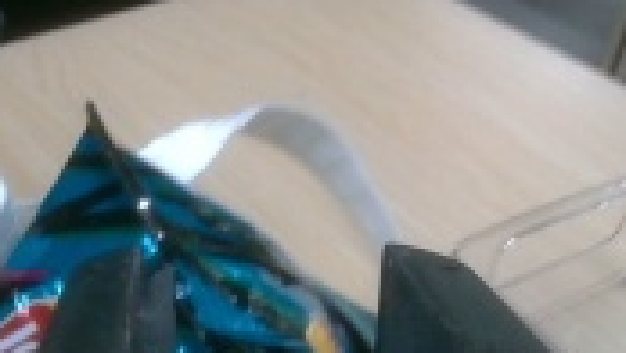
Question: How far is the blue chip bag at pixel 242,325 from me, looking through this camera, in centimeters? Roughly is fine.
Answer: About 15 cm.

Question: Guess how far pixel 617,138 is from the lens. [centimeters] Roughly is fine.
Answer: About 56 cm.

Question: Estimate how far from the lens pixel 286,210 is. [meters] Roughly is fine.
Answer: About 0.47 m.

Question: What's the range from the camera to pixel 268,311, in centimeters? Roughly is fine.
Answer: About 16 cm.

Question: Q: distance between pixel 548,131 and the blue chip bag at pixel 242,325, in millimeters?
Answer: About 444 mm.

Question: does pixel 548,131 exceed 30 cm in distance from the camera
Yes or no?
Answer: Yes.

